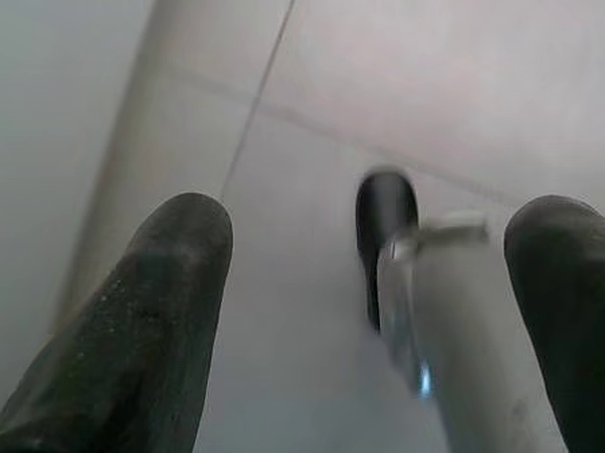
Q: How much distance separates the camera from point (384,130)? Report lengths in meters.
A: 0.622m
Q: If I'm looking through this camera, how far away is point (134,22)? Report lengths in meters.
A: 0.518m
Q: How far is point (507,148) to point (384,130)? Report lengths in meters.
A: 0.141m
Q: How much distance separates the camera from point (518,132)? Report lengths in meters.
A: 0.605m
